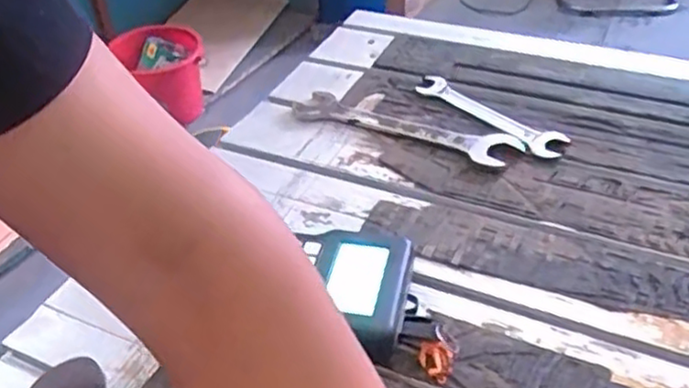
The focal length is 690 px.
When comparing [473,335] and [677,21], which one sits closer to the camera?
[473,335]

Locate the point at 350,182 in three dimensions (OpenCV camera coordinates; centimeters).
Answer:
(0.6, -1.1, 67.6)

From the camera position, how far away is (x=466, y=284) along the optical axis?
565mm

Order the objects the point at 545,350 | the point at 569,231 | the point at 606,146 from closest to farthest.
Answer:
the point at 545,350, the point at 569,231, the point at 606,146

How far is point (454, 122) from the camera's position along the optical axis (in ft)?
2.427

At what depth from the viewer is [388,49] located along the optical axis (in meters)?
0.880

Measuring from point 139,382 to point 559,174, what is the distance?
42.1cm

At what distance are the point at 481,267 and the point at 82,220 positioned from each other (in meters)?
0.389

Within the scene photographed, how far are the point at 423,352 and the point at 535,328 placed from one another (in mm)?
90

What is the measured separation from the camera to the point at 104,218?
0.259 meters

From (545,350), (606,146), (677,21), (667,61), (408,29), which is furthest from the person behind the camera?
(677,21)

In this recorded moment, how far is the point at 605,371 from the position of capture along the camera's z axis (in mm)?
491

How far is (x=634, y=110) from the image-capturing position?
74.2 centimetres

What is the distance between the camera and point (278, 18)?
8.686ft

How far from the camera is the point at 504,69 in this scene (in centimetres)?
81.7

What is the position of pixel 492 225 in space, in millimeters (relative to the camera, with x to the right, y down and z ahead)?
(132, 28, 614)

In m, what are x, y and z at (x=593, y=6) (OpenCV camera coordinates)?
(0.954, -0.719, 2.636)

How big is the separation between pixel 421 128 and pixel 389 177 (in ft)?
0.257

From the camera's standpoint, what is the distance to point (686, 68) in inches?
31.82

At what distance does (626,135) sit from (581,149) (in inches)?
2.23

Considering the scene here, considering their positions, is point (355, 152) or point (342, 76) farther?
point (342, 76)

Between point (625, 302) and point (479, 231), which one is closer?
point (625, 302)

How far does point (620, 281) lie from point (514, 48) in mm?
417
